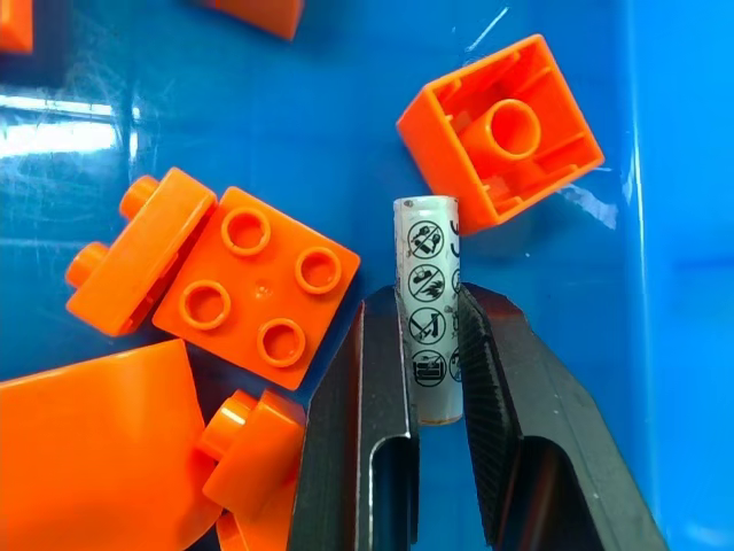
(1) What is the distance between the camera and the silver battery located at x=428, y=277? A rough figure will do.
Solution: It's 10 cm away.
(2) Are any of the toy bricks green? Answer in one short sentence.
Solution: No, none of the toy bricks in view are green.
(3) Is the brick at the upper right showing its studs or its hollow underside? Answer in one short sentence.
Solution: It is showing its hollow underside.
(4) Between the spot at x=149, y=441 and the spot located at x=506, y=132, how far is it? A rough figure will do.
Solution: They're about 10 cm apart.
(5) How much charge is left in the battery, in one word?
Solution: Unknown
